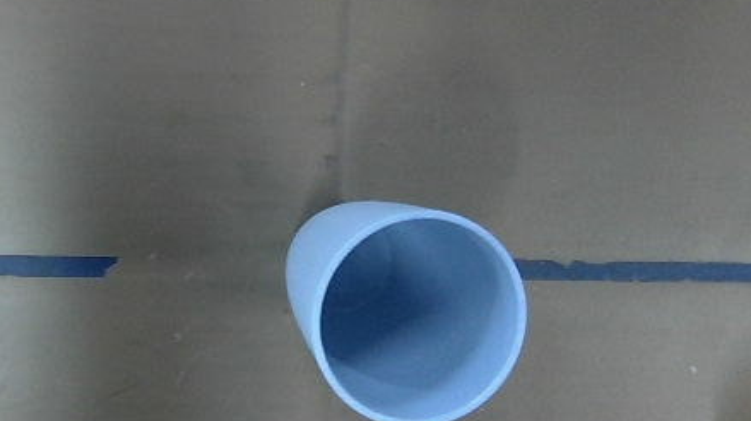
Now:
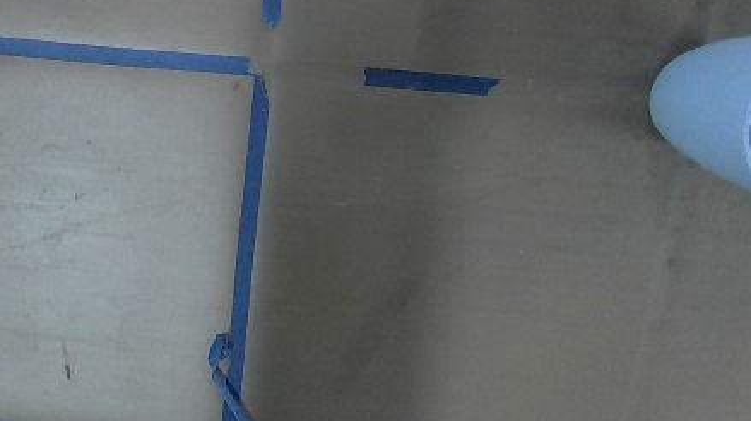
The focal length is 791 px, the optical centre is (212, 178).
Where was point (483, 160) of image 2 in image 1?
[110, 350]
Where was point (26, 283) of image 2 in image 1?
out of view
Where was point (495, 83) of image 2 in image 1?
[112, 262]
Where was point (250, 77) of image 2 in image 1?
out of view
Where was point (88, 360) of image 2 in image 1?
out of view
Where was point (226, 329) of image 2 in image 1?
out of view
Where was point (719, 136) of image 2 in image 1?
[306, 336]
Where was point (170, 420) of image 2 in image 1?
out of view
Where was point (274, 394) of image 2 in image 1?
out of view
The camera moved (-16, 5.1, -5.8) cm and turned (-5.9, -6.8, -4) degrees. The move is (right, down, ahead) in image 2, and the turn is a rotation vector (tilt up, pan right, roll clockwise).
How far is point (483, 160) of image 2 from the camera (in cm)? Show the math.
In image 1: (110, 350)
Lens distortion: small
With the camera's turn undone = (110, 350) rotated by (5.9, 6.8, 4) degrees = (197, 261)
Shift in x = 197 - 483 = -286 px
Pixels from centre = 197 - 212 = -15 px
Depth = (focal length * move right - pixels from centre * move ahead) / shift = (791 * (-16) - (-15) * (-5.8)) / (-286) = (-12656 - 87) / (-286) = -12743 / (-286) = 44.6 cm
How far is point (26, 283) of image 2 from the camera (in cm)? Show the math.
In image 1: out of view, so can't triangulate
Depth: about 47.2 cm
